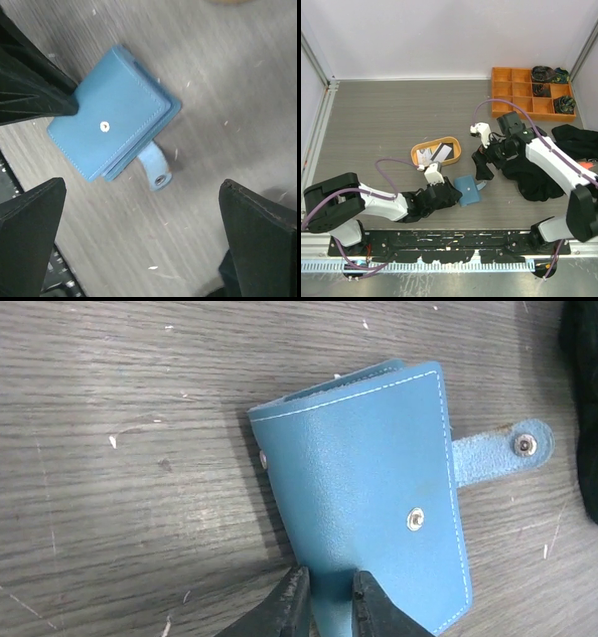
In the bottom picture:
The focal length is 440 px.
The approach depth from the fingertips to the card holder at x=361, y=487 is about two centimetres.
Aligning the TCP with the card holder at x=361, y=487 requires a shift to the right.
